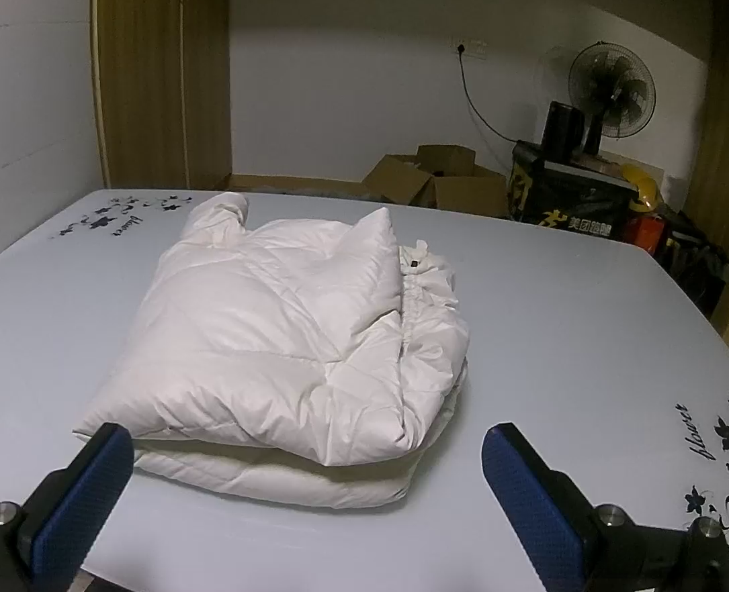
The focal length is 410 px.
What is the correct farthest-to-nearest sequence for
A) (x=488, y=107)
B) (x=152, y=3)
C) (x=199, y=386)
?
1. (x=488, y=107)
2. (x=152, y=3)
3. (x=199, y=386)

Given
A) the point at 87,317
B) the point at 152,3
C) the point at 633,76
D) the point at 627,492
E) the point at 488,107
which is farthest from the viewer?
the point at 488,107

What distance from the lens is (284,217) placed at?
73.3cm

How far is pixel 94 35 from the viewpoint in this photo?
2.365 ft

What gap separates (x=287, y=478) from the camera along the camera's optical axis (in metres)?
0.263

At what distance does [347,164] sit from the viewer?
76.17 inches

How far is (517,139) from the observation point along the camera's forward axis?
5.881 ft

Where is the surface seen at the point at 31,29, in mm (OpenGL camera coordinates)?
(-656, 567, -501)

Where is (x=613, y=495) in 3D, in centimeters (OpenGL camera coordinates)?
(24.0, -18.1, -30.3)

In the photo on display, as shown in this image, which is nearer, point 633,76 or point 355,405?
point 355,405

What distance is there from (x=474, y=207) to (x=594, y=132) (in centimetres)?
71.2

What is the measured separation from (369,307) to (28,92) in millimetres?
849

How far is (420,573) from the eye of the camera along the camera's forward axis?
0.801 ft

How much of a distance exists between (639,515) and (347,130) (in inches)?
73.65

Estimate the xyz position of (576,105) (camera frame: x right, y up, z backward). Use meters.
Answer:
(0.936, 0.821, -1.484)

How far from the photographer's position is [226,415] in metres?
0.237

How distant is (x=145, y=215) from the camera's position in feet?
2.386

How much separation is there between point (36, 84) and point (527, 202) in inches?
66.64

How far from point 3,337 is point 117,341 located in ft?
0.608

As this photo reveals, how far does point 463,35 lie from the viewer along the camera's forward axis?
1.551 m

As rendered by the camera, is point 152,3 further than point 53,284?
Yes

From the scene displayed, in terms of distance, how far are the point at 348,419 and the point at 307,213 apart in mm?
568
